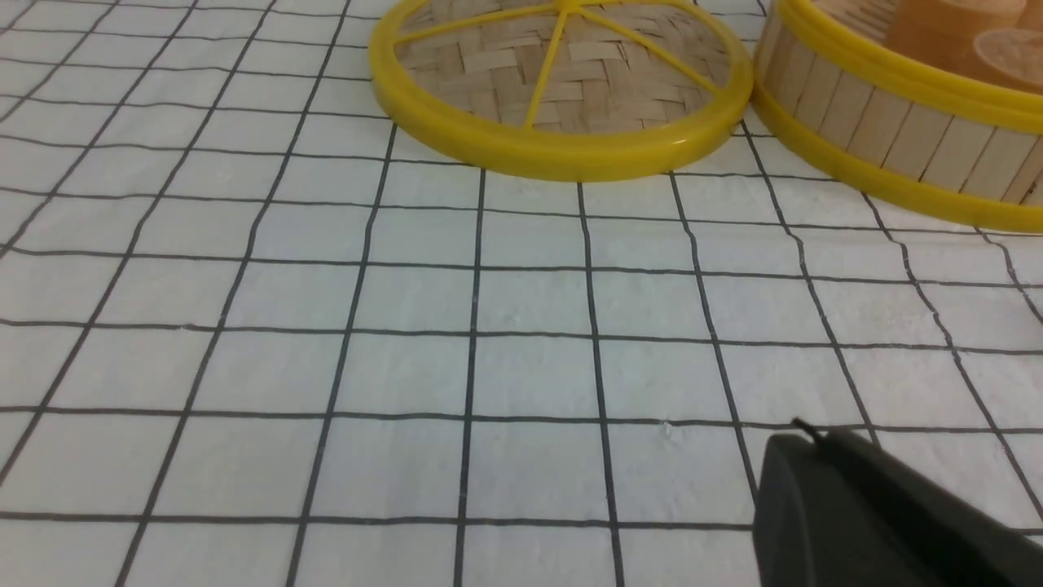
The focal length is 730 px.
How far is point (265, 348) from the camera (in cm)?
27.4
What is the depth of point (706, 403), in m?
0.271
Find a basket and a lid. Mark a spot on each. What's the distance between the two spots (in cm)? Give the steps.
Basket: pixel (887, 121), depth ≈ 35.0 cm
Lid: pixel (561, 74), depth ≈ 38.3 cm
Difference across the image ≈ 15.6 cm
Depth difference = 38.3 - 35.0 = 3.3 cm
Straight-line distance = √(difference across the image² + depth difference²) = √(15.6² + 3.3²) = 15.9 cm
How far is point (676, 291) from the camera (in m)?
0.313
